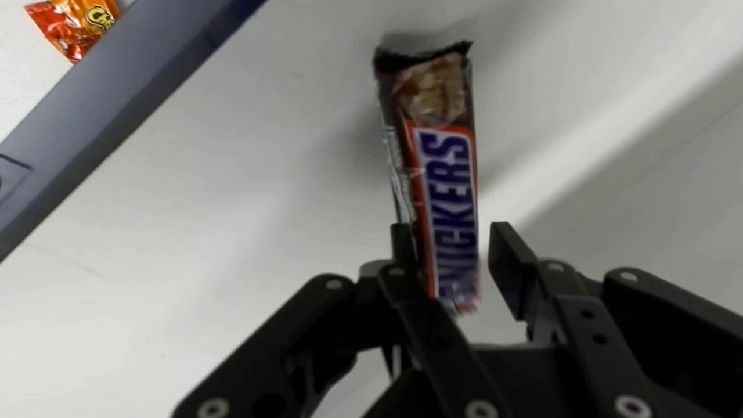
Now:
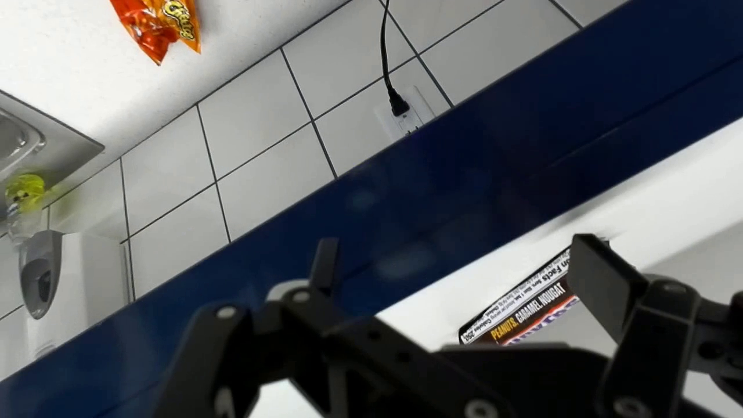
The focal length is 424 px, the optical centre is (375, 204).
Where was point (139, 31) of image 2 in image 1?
[65, 44]
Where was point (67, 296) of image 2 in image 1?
hidden
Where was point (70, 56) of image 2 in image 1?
[5, 84]
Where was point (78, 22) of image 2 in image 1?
[4, 45]
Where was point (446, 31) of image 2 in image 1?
out of view
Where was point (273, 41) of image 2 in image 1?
hidden
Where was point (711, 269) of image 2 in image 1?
[697, 159]
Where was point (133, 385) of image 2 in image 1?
out of view
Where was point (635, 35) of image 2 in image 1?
out of view
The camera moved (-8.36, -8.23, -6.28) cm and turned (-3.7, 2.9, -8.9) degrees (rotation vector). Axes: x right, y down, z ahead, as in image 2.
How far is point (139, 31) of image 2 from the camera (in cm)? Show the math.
Match in image 1: (65, 44)
Lens distortion: small
Corrected for the turn = (65, 44) rotated by (3.7, -2.9, 8.9) degrees = (53, -47)
Disparity in x = 53 - 139 = -86 px
Pixels from centre = 53 - 375 = -322 px
Depth = (focal length · move right - pixels from centre · move ahead) / disparity = (424 · (-8.36) - (-322) · (-6.28)) / (-86) = (-3544.64 - 2022.16) / (-86) = -5566.8 / (-86) = 64.7 cm
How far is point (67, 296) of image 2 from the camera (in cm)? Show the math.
Match in image 1: hidden, so can't triangulate
Depth ≈ 63.8 cm
